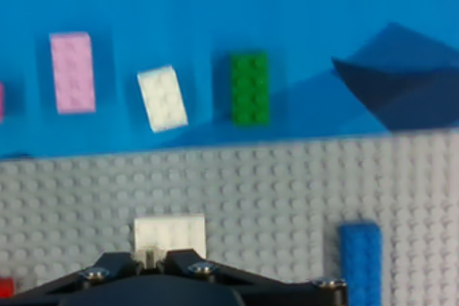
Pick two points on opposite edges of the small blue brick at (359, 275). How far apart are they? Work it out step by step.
Physical span ~ 1.7 cm
Endpoints: (343, 275), (381, 275)
Apparent span = 381 - 343 = 38 px
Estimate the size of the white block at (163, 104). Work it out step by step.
Physical span ~ 2.7 cm
Endpoints: (155, 69), (170, 128)
Apparent span = sqrt((170 - 155)**2 + (128 - 69)**2) = 61 px
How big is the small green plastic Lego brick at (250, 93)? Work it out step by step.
Physical span ~ 3.2 cm
Endpoints: (250, 53), (250, 125)
Apparent span = 125 - 53 = 72 px
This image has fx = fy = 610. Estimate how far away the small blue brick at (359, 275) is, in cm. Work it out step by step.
Distance = focal length * physical span / apparent span = 610 * 1.7 / 38 = 27.3 cm
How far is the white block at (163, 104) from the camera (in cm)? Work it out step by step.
Distance = focal length * physical span / apparent span = 610 * 2.7 / 61 = 27.0 cm
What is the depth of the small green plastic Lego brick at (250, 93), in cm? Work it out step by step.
Distance = focal length * physical span / apparent span = 610 * 3.2 / 72 = 27.1 cm
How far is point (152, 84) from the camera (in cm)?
26.3
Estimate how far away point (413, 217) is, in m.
0.289
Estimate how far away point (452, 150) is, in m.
0.284
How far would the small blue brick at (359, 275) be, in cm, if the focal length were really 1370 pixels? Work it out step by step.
Distance = focal length * physical span / apparent span = 1370 * 1.7 / 38 = 61.3 cm
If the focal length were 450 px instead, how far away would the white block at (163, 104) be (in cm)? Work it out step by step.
Distance = focal length * physical span / apparent span = 450 * 2.7 / 61 = 19.9 cm
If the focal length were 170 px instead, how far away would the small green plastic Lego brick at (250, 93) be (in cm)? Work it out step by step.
Distance = focal length * physical span / apparent span = 170 * 3.2 / 72 = 7.6 cm
